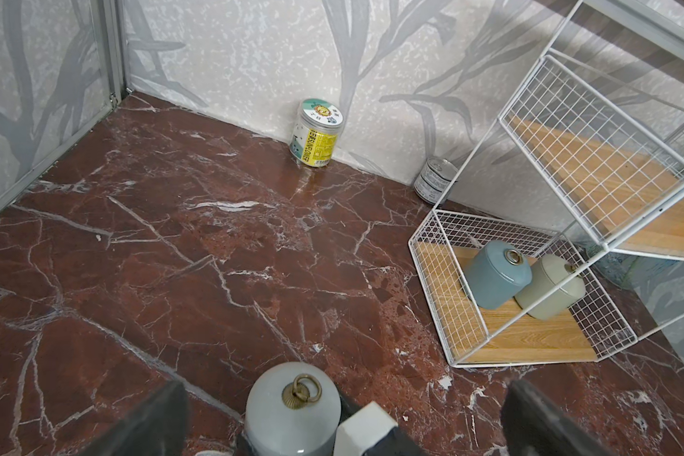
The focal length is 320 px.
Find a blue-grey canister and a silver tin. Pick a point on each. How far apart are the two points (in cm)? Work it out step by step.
Blue-grey canister: at (495, 272), depth ≈ 45.5 cm
Silver tin: at (435, 179), depth ≈ 62.6 cm
Difference in the image plane ≈ 14.7 cm
Depth difference = 62.6 - 45.5 = 17.1 cm
Straight-line distance = sqrt(difference in the image plane^2 + depth difference^2) = sqrt(14.7^2 + 17.1^2) = 22.5 cm
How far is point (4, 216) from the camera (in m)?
0.347
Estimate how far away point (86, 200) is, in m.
0.392
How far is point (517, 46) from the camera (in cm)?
53.0
